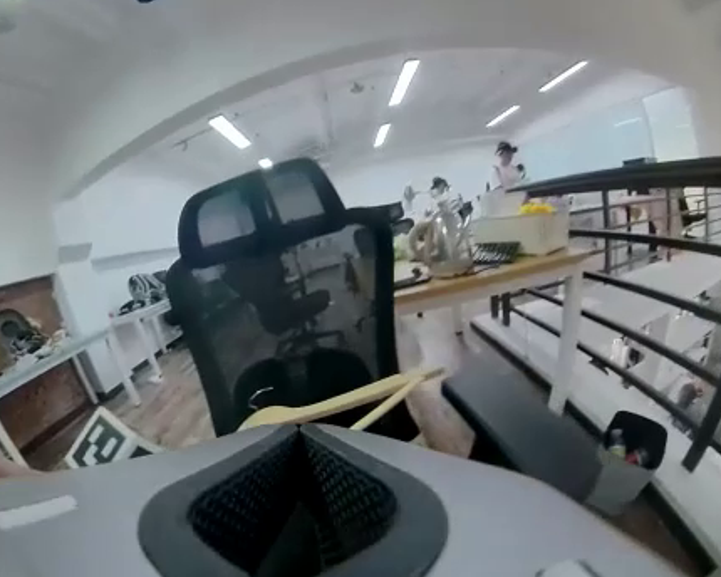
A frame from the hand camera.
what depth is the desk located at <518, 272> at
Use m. 0.78 m.
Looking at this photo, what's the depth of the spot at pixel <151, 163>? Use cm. 293 cm.
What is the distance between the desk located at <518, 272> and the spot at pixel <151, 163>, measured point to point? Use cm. 472 cm.
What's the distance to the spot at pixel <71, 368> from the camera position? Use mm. 1395 mm.
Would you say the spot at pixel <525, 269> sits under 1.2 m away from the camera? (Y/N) Y.
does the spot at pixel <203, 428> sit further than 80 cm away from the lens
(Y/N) Y.
